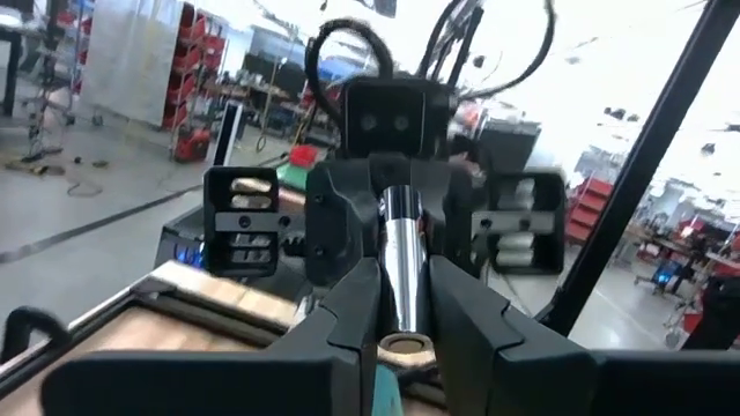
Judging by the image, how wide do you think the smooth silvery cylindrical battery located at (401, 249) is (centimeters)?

My estimate is 1.2 centimeters.

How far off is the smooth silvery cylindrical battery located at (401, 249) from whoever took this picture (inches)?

It's about 3.9 inches away.

